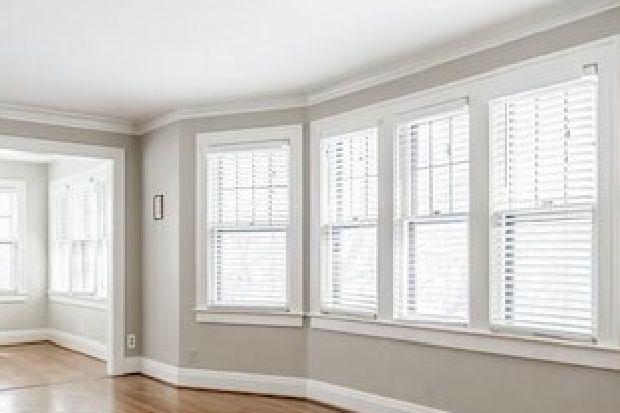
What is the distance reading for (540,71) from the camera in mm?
3902

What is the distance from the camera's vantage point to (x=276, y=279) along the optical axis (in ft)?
18.2

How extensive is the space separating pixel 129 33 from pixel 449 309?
273 centimetres

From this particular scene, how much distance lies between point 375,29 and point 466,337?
2027mm

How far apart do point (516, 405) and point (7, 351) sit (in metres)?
6.43

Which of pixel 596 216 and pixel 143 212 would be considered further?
pixel 143 212

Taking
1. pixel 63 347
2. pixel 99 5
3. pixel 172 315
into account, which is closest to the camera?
pixel 99 5

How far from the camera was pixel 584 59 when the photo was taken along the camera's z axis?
146 inches

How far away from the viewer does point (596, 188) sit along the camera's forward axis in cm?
359

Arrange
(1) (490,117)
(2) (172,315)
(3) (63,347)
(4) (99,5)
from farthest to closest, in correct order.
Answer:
(3) (63,347), (2) (172,315), (1) (490,117), (4) (99,5)

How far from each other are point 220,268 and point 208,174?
88 centimetres

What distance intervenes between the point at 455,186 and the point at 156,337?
3.38m

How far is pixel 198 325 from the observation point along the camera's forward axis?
5.74 metres

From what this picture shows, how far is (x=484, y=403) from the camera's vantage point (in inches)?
159

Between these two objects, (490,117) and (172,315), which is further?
(172,315)

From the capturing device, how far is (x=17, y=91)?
5225 millimetres

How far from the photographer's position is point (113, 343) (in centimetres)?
620

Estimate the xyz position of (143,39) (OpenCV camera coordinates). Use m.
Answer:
(-1.07, -1.06, 4.07)

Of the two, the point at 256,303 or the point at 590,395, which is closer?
the point at 590,395

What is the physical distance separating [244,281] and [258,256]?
0.85 feet

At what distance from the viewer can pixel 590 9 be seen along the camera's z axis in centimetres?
370

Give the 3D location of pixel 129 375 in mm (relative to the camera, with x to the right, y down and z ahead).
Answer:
(-1834, 1717, 6180)

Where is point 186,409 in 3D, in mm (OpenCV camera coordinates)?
(-989, 1616, 4857)
